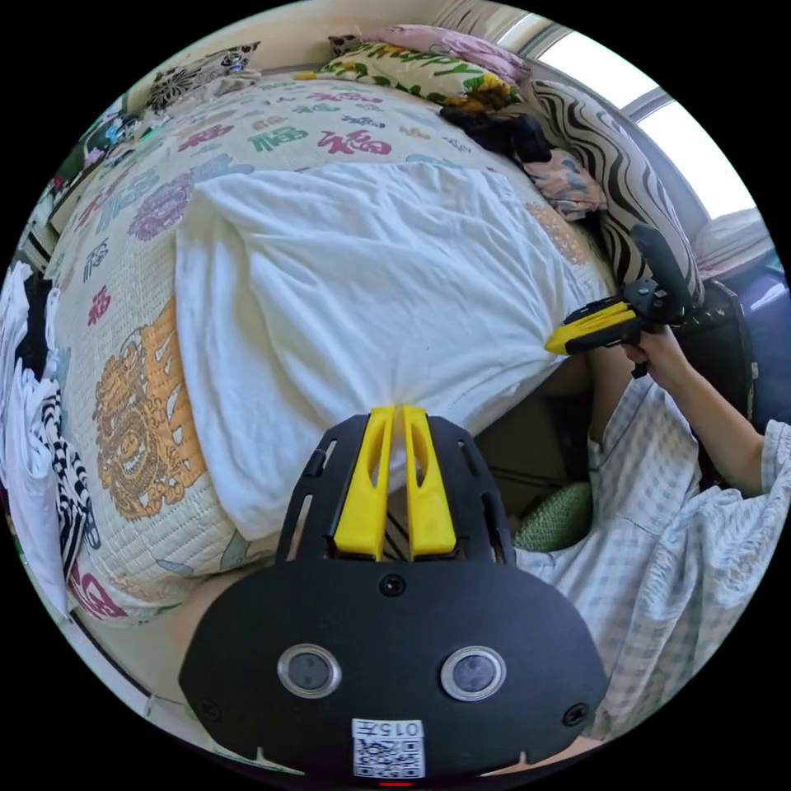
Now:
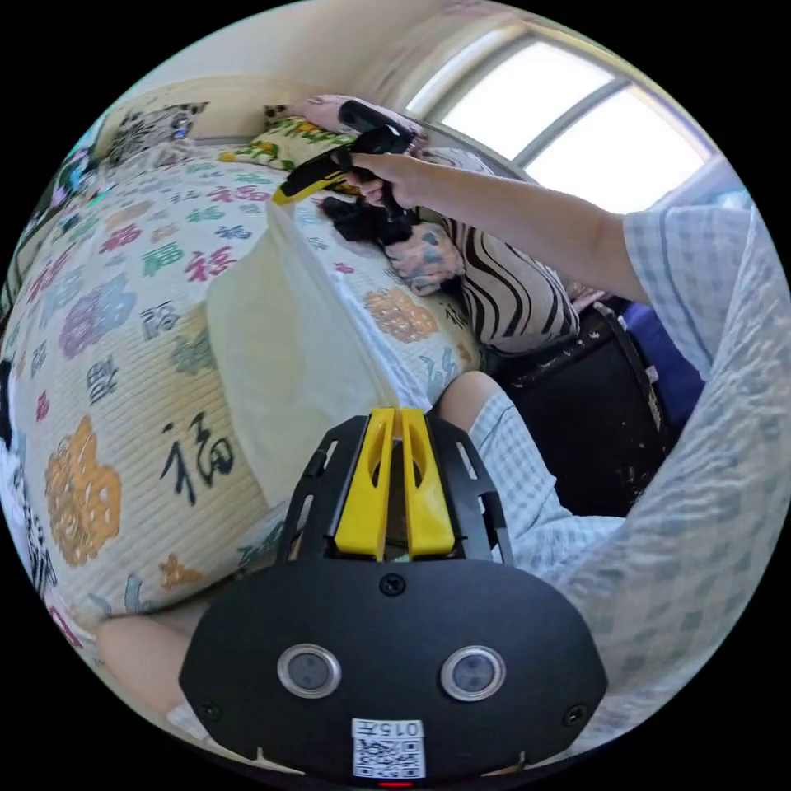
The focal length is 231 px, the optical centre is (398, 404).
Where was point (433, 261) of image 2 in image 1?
[579, 189]
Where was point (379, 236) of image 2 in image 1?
[515, 153]
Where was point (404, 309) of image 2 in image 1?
[560, 229]
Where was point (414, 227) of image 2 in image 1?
[551, 151]
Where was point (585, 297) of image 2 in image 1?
[704, 267]
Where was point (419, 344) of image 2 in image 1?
[581, 269]
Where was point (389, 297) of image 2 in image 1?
[545, 213]
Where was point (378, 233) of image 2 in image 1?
[514, 149]
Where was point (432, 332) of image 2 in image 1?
[586, 260]
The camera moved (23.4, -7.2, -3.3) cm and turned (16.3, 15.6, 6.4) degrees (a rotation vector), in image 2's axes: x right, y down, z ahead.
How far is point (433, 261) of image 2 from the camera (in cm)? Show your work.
Match in image 1: (579, 189)
Lens distortion: too large to triangulate
Depth ≈ 76.0 cm
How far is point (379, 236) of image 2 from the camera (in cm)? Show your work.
Match in image 1: (515, 153)
Lens distortion: too large to triangulate
Depth ≈ 80.0 cm
